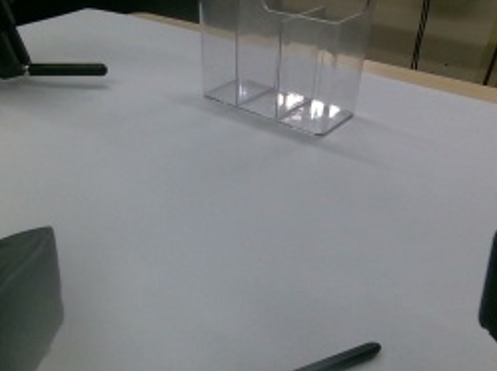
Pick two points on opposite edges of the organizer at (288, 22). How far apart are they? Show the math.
Real size ≈ 13.2 cm
Edge pixels: (202, 41), (363, 61)
Size in the image = sqrt((363 - 202)^2 + (61 - 41)^2) = 162 px
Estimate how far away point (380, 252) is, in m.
0.233
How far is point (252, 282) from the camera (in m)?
0.216
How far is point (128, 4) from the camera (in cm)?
112.9
